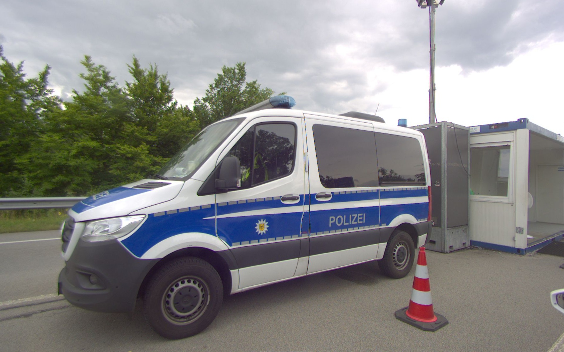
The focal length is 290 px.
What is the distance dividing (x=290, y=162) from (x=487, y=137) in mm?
5648

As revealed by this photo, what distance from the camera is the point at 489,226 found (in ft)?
21.7

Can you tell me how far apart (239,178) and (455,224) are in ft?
17.0

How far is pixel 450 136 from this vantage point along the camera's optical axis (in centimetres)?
629

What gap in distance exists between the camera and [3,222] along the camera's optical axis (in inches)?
329

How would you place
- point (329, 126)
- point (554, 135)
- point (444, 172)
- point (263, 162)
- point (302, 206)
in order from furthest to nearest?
point (554, 135), point (444, 172), point (263, 162), point (329, 126), point (302, 206)

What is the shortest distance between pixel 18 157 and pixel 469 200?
625 inches

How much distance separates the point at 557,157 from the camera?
10.1m

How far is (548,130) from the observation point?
745 centimetres

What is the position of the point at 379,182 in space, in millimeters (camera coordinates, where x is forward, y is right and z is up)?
(4015, 1331, -55)

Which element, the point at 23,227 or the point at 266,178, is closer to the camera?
the point at 266,178

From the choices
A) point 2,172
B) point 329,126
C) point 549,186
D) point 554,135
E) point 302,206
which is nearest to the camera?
point 302,206

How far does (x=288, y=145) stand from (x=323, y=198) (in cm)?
79

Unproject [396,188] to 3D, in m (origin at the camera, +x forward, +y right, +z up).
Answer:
(4.39, 1.70, -0.15)

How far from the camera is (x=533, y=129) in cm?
655

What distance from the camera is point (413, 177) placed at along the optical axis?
466 cm

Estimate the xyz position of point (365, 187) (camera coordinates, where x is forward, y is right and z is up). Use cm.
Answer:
(399, 112, -12)

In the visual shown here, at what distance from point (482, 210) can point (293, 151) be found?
571cm

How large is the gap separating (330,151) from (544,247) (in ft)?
20.2

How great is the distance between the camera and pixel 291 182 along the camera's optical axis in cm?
332

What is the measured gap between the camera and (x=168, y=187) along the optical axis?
8.72 ft

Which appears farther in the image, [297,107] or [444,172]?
[444,172]

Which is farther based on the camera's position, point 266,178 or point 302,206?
point 266,178
